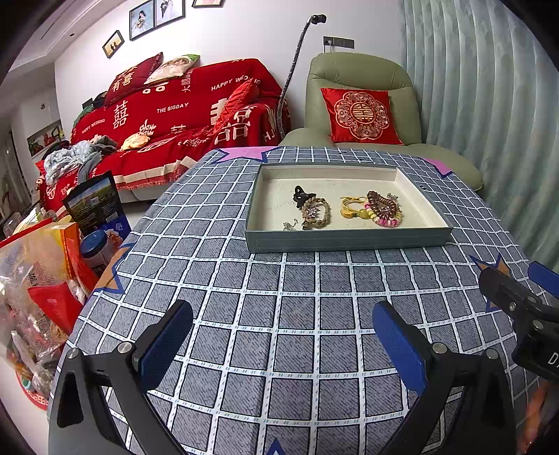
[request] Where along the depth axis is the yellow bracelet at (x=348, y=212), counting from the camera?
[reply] roughly 30.6 cm
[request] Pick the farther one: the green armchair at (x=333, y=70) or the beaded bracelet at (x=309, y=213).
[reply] the green armchair
